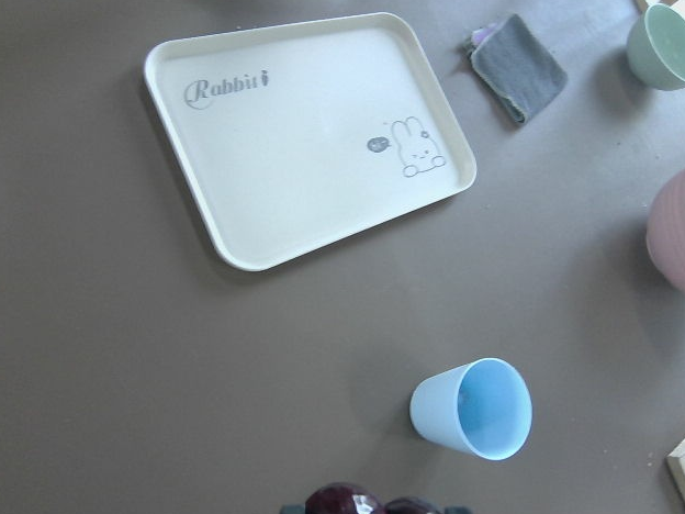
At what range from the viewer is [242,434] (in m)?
0.40

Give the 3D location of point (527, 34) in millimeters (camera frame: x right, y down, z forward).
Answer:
(242, -291, 670)

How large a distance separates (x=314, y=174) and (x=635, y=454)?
1.538ft

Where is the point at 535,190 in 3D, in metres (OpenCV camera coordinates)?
(0.231, -0.080, 0.615)

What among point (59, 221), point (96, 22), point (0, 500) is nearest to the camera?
point (0, 500)

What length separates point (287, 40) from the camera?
1.699ft

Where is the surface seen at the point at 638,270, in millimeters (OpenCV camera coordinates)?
(379, 18, 655)

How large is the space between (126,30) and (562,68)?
0.56 m

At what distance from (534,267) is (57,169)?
0.48 metres

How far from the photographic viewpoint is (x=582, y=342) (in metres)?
0.58

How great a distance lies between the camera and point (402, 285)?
19.58 inches

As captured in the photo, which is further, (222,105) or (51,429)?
(222,105)

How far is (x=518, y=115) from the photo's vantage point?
624 millimetres

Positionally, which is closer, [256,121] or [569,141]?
[256,121]

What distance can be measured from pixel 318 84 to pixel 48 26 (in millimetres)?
241

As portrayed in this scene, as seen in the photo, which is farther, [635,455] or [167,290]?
[635,455]

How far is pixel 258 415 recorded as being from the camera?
40.5 cm

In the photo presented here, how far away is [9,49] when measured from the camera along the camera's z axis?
1.318ft

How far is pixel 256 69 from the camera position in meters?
0.49

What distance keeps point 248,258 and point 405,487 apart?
0.24 metres

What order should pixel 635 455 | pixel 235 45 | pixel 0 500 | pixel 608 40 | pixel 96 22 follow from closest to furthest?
pixel 0 500
pixel 96 22
pixel 235 45
pixel 635 455
pixel 608 40

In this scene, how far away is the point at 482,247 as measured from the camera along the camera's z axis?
554mm

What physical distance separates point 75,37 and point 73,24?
1.3cm
